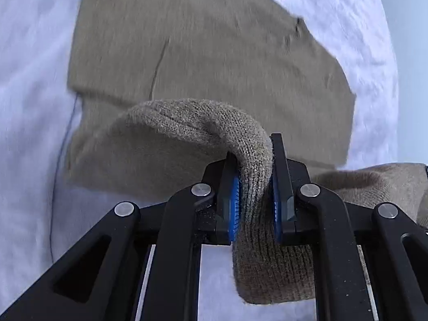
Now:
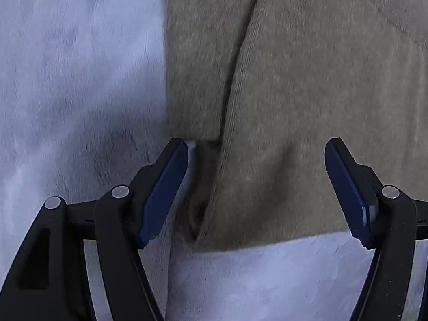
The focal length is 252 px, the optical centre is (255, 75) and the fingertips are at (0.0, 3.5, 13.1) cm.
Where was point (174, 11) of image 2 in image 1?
[78, 22]
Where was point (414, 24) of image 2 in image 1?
[273, 48]
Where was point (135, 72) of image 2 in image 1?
[55, 52]
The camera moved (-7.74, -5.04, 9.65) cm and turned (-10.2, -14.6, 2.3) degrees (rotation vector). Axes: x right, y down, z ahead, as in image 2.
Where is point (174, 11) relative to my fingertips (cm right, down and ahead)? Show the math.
Same point in image 1: (78, 22)
Lens distortion: too large to triangulate
Depth by eye ≈ 13.2 cm
Right of the camera ≈ -4.5 cm
Down from the camera ≈ -3.5 cm
From the fingertips = (right, down, depth) − fingertips = (-4.5, -3.5, 13.2) − (0.0, 3.5, 13.1) = (-4.5, -7.0, 0.1) cm
If I closed now, would that point be between the fingertips? no
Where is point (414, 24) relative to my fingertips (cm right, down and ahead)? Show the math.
Same point in image 1: (273, 48)
Lens distortion: too large to triangulate
Depth by eye ≈ 23.5 cm
Right of the camera ≈ 17.6 cm
Down from the camera ≈ -5.7 cm
From the fingertips = (right, down, depth) − fingertips = (17.6, -5.7, 23.5) − (0.0, 3.5, 13.1) = (17.6, -9.2, 10.4) cm
If I closed now, would that point be between the fingertips? no
